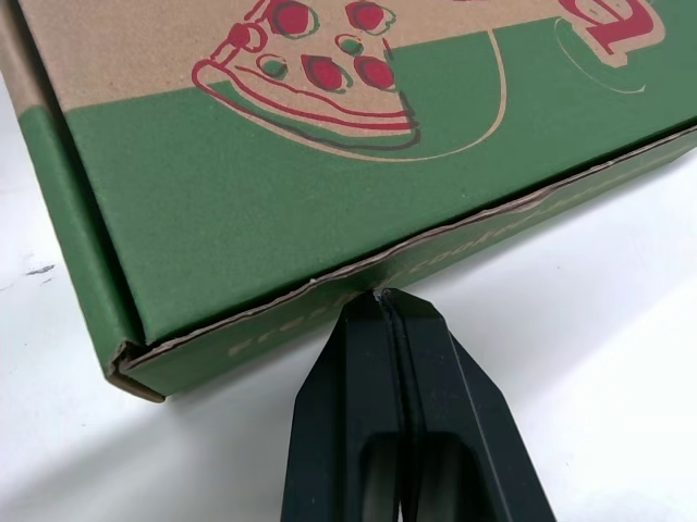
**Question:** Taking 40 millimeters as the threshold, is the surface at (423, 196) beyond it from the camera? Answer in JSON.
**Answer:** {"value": true}

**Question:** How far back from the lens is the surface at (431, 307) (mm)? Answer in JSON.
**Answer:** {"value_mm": 80}

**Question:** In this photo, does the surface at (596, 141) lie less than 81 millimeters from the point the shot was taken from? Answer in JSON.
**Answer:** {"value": false}

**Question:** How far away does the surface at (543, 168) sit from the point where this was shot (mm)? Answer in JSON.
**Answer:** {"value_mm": 96}

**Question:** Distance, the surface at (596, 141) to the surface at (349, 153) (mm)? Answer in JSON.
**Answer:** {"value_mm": 65}

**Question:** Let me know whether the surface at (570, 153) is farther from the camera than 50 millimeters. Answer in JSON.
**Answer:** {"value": true}

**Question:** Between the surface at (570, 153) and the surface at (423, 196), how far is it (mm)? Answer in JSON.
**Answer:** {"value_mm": 40}

